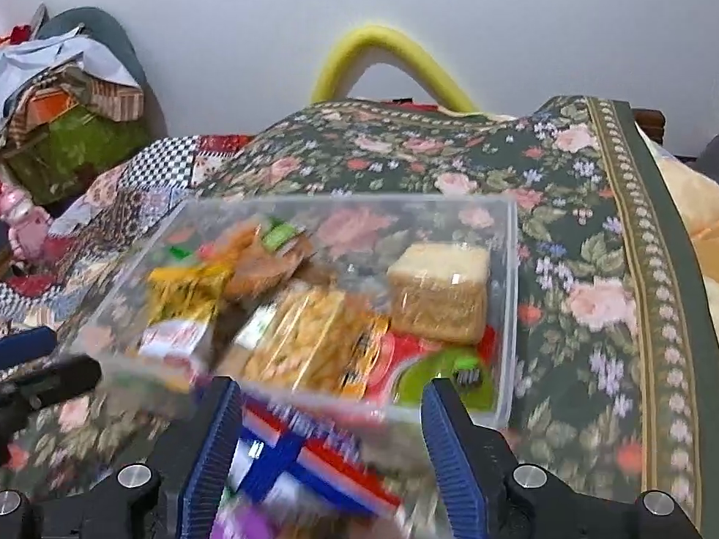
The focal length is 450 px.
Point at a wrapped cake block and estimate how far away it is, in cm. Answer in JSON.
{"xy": [441, 294], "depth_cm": 23.6}
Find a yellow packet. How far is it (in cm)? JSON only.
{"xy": [183, 294], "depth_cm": 26.6}
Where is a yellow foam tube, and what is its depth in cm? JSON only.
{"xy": [388, 42], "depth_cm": 124.9}
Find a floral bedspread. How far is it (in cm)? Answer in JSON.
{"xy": [576, 235], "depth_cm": 33.3}
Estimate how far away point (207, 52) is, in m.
1.429
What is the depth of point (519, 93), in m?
1.255
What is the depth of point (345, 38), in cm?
128.8
